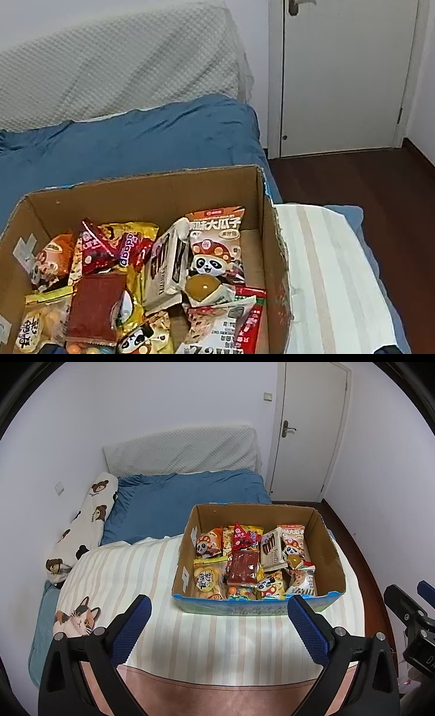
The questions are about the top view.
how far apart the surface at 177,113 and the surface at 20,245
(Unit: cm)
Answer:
Somewhere around 118.9 cm.
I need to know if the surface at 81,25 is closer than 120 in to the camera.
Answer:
Yes.
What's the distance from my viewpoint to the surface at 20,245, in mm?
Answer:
Roughly 441 mm.
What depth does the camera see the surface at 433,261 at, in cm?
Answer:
Its depth is about 141.3 cm.
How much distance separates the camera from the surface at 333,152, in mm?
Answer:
Roughly 2138 mm from the viewpoint.
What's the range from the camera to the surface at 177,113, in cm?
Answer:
The camera is 156.8 cm from the surface at 177,113.
